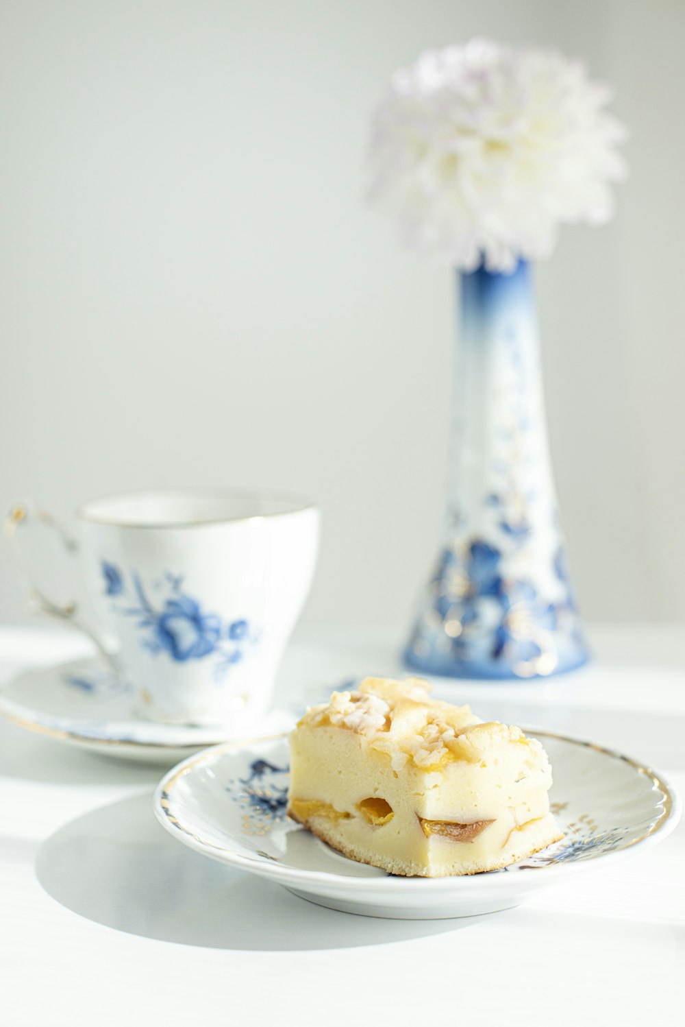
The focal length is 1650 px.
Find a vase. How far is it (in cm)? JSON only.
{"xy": [497, 506], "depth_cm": 77.8}
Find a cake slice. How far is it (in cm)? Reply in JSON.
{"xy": [418, 783], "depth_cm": 49.8}
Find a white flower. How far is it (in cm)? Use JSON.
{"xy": [493, 152], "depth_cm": 75.0}
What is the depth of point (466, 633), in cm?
77.5
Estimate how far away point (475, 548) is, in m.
0.78
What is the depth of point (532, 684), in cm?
76.9
